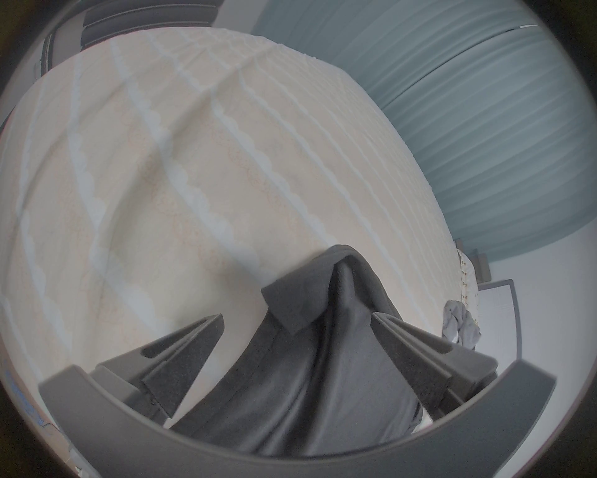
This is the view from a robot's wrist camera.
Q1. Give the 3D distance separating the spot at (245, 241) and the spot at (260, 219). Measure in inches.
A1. 0.9 in.

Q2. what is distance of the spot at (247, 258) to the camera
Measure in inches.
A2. 4.6 in.

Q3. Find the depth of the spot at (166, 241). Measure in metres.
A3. 0.089 m.

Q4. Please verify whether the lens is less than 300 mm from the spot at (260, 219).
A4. Yes.

